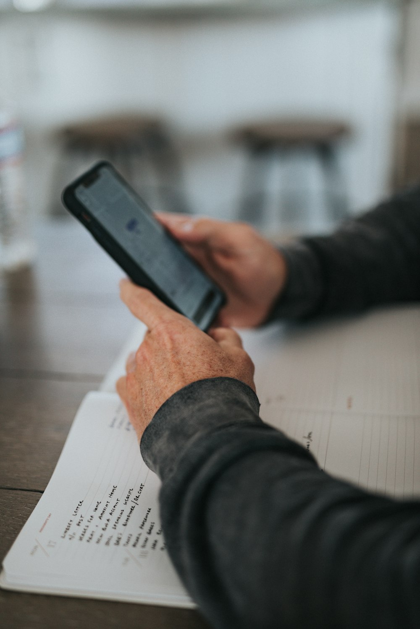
Between the black smartphone and the ribbed cuff near (196,419), which is further from where the shot was taken?
Answer: The black smartphone is farther.
Taking depth into account, what's the distance between the black smartphone near (142,243) and the ribbed cuff near (196,419) in cm?
Answer: My estimate is 20.1 centimetres.
